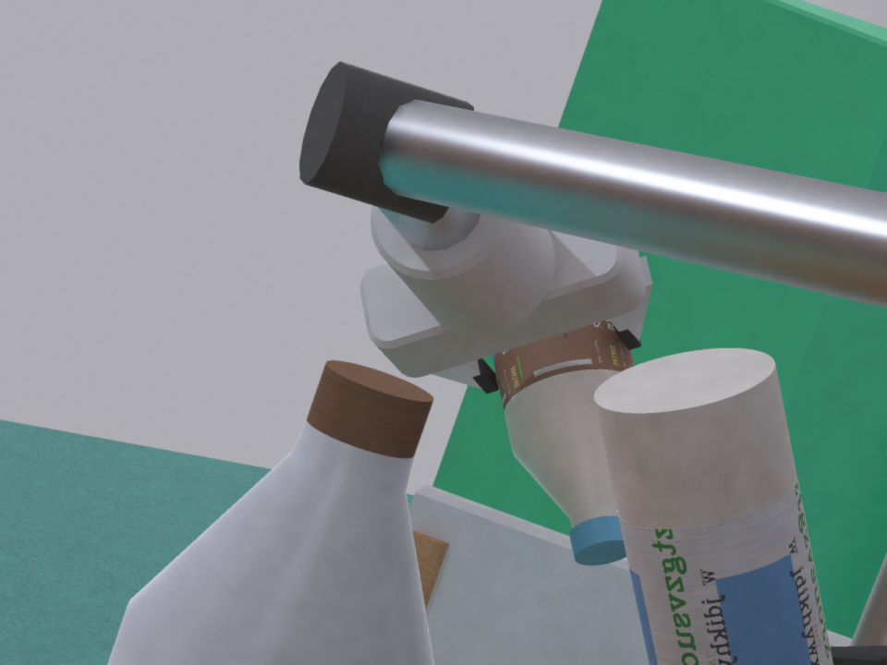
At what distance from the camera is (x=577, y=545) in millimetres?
1584

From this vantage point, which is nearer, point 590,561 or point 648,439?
point 648,439

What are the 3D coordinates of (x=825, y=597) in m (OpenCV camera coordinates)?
(0.302, 0.209, 2.594)

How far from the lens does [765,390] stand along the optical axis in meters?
1.050

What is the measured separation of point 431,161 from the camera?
1351 millimetres

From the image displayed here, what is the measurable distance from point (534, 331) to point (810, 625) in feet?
1.588

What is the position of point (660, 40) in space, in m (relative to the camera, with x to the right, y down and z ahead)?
(0.178, -0.241, 2.700)

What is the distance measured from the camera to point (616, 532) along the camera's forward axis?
158.0 cm

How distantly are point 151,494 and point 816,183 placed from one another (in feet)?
14.979

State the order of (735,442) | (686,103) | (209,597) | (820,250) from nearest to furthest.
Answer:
(209,597)
(735,442)
(820,250)
(686,103)

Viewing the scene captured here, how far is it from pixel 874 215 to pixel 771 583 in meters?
0.186

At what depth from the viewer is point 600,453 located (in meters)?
1.588

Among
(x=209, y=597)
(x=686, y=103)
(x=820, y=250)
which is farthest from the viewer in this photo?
(x=686, y=103)

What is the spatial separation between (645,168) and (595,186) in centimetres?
2.3

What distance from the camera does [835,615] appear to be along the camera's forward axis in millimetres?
2607

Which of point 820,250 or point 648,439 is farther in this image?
point 820,250

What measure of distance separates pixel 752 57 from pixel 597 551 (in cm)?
108.3

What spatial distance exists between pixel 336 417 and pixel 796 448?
1705mm

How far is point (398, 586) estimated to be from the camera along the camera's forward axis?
2.794 ft

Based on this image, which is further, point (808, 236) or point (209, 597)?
point (808, 236)

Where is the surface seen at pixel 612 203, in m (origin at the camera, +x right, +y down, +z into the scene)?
(0.066, -0.050, 1.277)

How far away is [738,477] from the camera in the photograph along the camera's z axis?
1.047m

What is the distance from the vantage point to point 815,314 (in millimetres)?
2498
